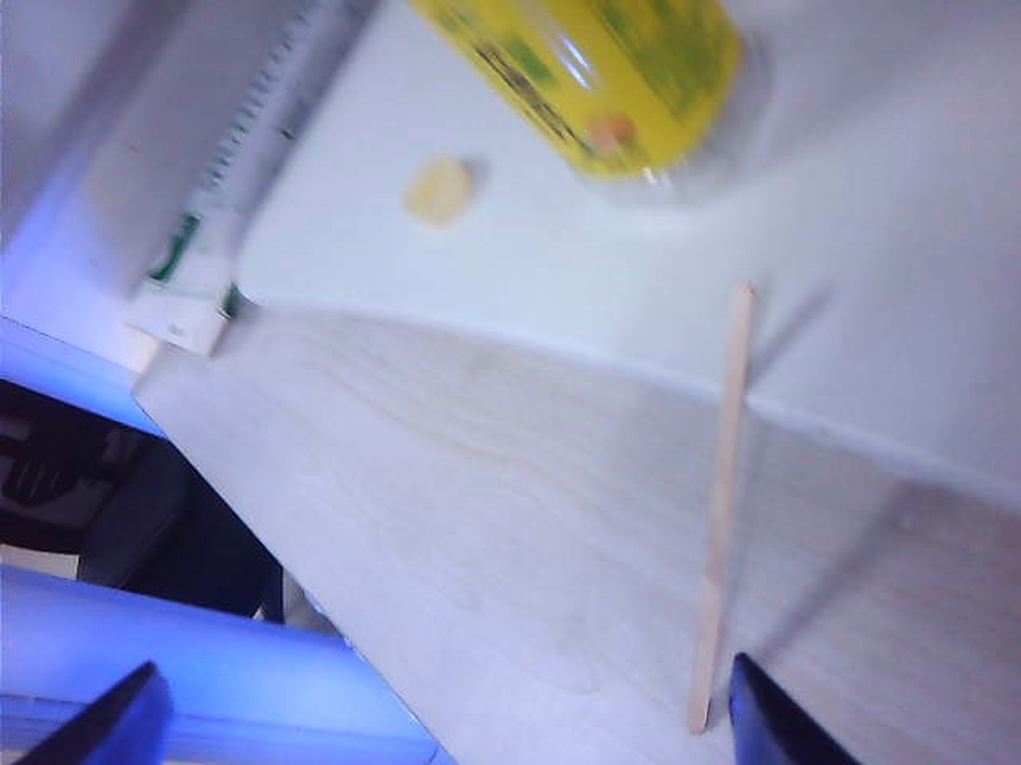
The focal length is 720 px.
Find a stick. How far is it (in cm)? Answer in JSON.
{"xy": [721, 510], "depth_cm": 24.3}
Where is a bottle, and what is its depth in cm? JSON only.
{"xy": [607, 72], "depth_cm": 19.3}
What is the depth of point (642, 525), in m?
0.267
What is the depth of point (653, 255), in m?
0.240
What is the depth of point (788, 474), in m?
0.238
